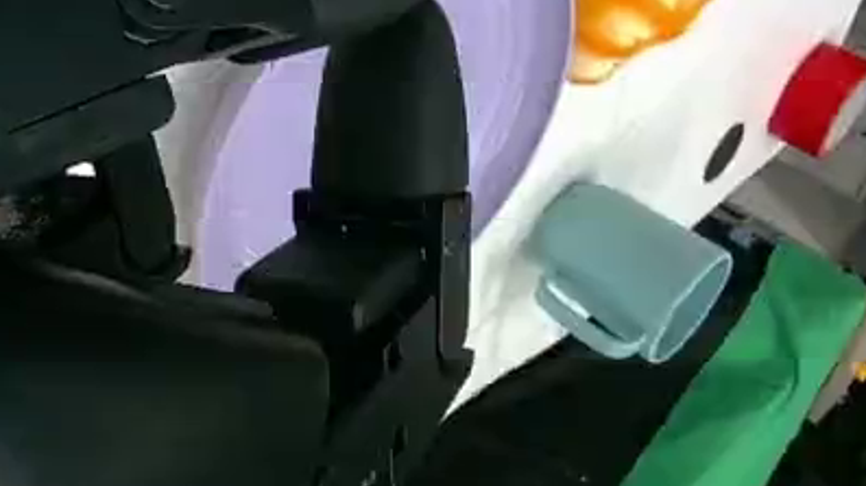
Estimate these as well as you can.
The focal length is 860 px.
Determine whether the plate seen at (507,64) is down or up from the mug in the image.
A) up
B) down
=> A
Would the mug be narrow enough to fit between fingers spread 0.07 m apart?
A) Yes
B) No
=> B
